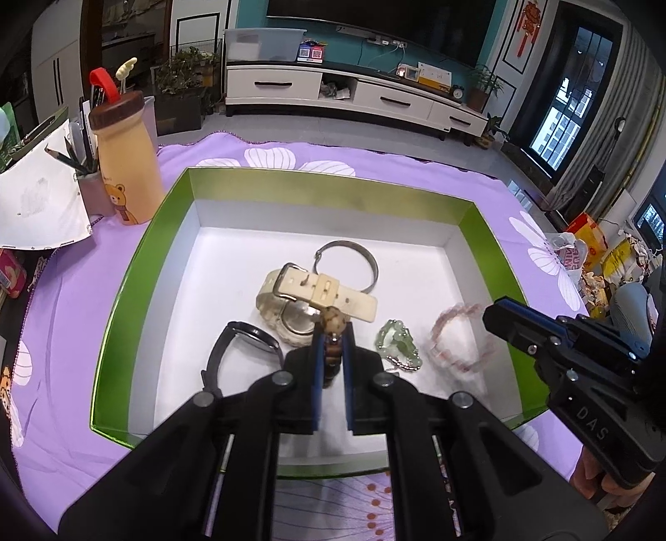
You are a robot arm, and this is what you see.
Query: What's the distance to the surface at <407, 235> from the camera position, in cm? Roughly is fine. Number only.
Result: 26
